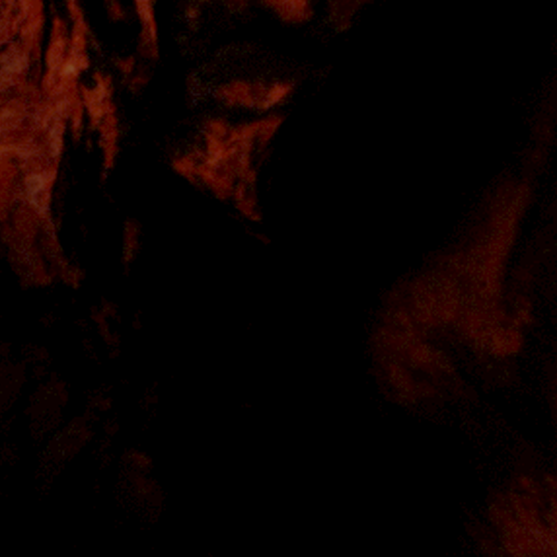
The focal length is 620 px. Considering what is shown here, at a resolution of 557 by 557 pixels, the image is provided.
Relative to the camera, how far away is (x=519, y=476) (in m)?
5.08

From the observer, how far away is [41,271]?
6757 mm

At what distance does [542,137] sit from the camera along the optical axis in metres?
4.22

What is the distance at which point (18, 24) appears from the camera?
662 cm

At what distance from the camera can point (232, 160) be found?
17.0 ft

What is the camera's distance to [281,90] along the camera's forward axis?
4479 mm

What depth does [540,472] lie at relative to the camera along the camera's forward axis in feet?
15.8

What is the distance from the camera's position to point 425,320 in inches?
223

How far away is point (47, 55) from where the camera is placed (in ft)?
20.5
